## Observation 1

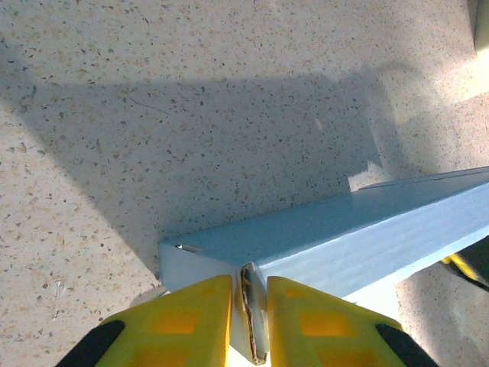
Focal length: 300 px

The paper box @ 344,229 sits 11.7 centimeters from the camera.
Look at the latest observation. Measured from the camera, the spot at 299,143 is 27.2 centimeters away.
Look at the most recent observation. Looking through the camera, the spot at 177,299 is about 7.3 centimeters away.
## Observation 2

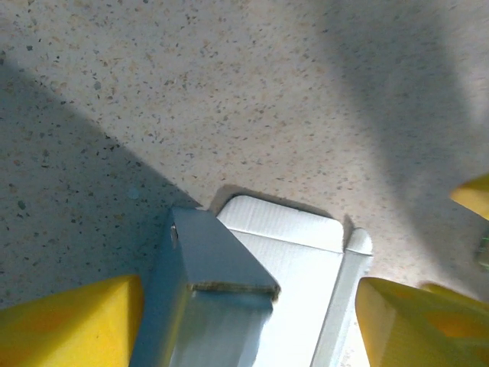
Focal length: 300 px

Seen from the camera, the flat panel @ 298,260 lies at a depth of 25.5 centimeters.
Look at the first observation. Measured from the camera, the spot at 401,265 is 12.7 centimeters away.
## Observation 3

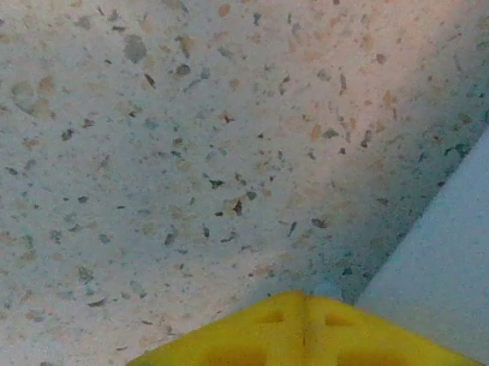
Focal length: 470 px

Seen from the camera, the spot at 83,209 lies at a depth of 10.4 centimeters.
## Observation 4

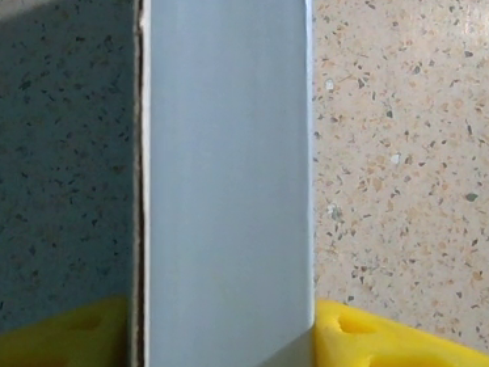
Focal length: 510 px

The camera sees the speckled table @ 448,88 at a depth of 22.3 centimeters.
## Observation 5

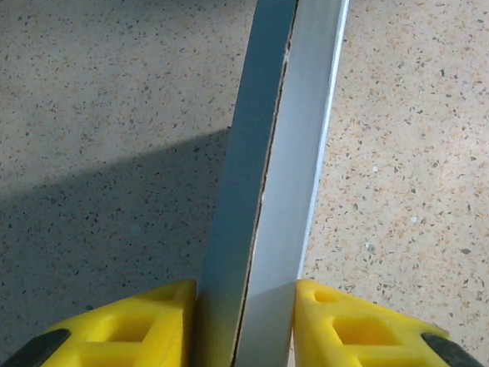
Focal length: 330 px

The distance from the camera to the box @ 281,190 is 8.4 centimeters.
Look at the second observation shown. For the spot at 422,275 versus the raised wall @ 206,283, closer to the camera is the raised wall @ 206,283.
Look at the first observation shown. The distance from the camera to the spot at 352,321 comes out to 6.3 centimeters.
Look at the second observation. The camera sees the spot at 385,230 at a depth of 28.8 centimeters.
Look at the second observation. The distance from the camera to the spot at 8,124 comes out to 17.0 centimeters.
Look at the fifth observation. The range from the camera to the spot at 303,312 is 7.2 centimeters.
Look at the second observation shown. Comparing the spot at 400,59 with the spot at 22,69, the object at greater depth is the spot at 400,59.
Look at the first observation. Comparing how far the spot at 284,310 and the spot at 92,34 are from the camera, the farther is the spot at 92,34.
